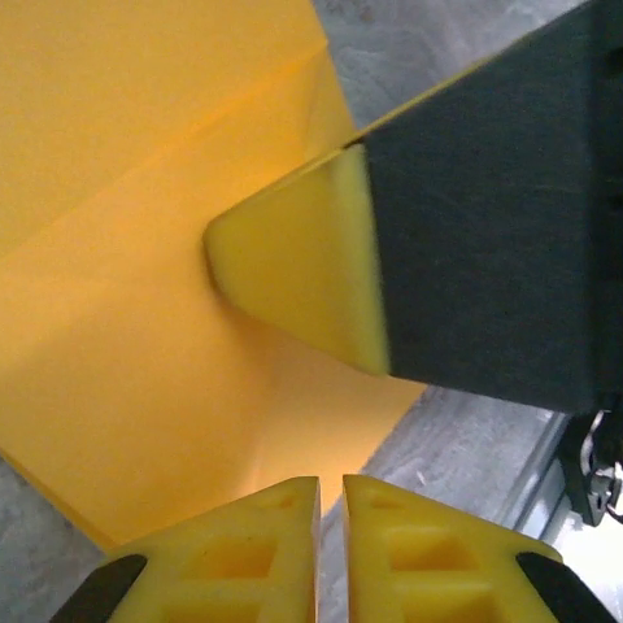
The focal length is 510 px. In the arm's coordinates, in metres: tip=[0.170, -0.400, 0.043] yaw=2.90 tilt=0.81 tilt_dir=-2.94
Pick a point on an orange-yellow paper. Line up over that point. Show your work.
Orange-yellow paper: at (77, 135)
Spot straight below the gripper: (242, 458)
Error right in the picture ≈ -0.031 m
Error up in the picture ≈ 0.064 m
Picture right, in the arm's axes = (cos(yaw), sin(yaw)) = (cos(2.90), sin(2.90)) = (-0.971, 0.239)
Picture up, in the arm's axes = (-sin(yaw), cos(yaw)) = (-0.239, -0.971)
Move = error right · picture right + error up · picture up = -0.031 · (-0.971, 0.239) + 0.064 · (-0.239, -0.971) = (0.015, -0.070) m
Goal = tip + move = (0.170, -0.400) + (0.015, -0.070) = (0.185, -0.470) m
Distance to move = √(0.015² + (-0.070)²) = 0.072 m
Lined up before the move (within 0.02 m)? 0.072 ≥ 0.02, so no
